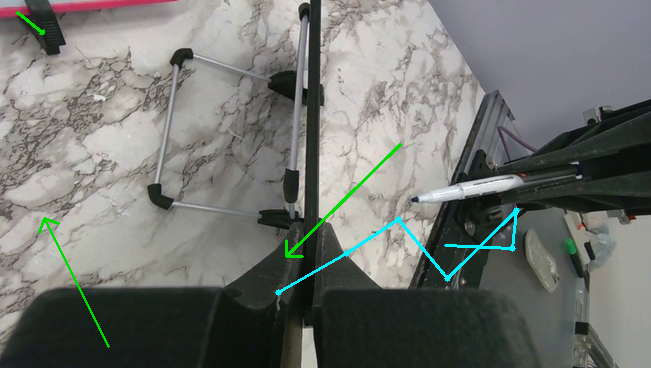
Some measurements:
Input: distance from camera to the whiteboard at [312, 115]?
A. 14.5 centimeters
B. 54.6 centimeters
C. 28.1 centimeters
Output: A. 14.5 centimeters
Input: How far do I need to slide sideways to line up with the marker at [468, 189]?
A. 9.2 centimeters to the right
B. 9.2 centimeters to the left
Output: A. 9.2 centimeters to the right
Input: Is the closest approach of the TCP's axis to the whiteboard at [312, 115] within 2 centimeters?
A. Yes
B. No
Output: B. No
